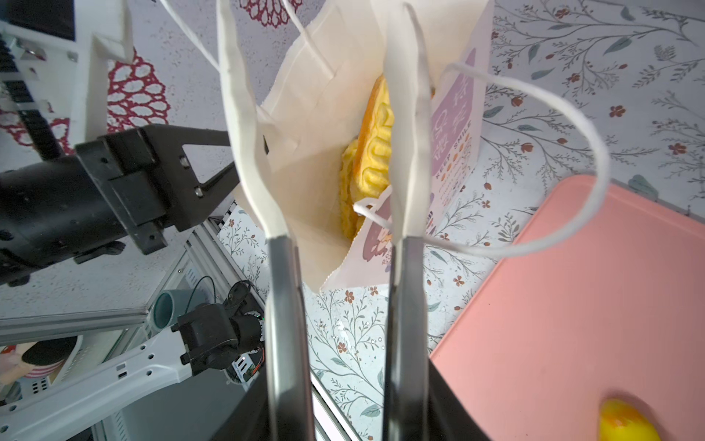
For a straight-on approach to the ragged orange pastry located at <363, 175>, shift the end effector 1.7 centimeters right and 0.8 centimeters up.
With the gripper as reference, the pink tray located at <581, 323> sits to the right.
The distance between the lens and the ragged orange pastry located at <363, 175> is 25.1 centimeters.
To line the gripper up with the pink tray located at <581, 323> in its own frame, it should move 28.0 centimeters right and 15.5 centimeters down.
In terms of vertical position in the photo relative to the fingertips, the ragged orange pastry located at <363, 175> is further up.
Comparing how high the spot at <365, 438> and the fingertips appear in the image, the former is lower.
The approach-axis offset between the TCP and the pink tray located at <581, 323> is 14.4 centimeters.
